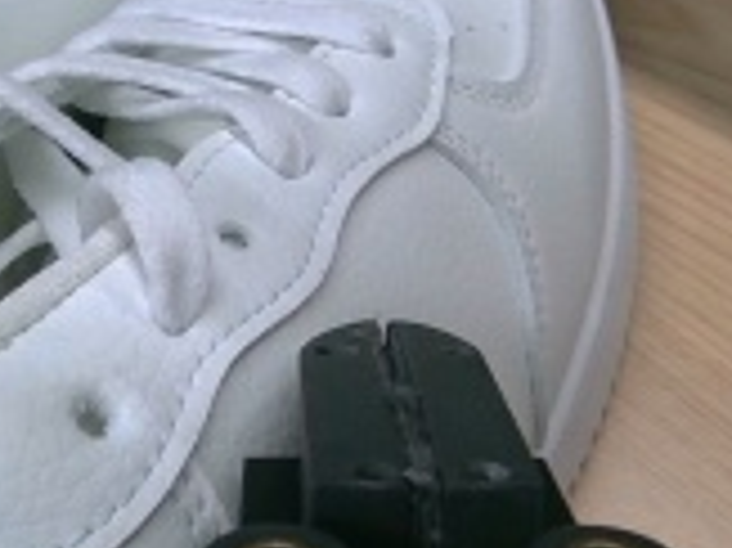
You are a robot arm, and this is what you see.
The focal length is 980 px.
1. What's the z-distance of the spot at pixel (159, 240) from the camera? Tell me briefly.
About 10.1 cm.
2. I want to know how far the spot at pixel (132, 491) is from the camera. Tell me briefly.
8.7 cm, roughly.
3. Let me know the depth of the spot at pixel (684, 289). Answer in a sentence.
I'd estimate 19.5 cm.
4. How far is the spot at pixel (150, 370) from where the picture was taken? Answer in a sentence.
I'd estimate 9.4 cm.
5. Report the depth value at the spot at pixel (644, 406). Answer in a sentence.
The depth is 18.3 cm.
